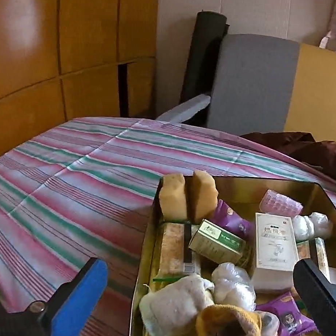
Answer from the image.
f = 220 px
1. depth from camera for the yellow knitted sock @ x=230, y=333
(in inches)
About 6.2 inches.
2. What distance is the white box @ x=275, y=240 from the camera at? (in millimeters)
About 251 millimeters.
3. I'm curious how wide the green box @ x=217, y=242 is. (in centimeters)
About 4.0 centimeters.
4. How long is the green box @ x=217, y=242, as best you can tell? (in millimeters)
About 61 millimeters.
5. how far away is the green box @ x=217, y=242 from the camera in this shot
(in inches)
About 10.0 inches.
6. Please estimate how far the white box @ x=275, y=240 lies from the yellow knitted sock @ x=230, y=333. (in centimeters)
About 12.7 centimeters.
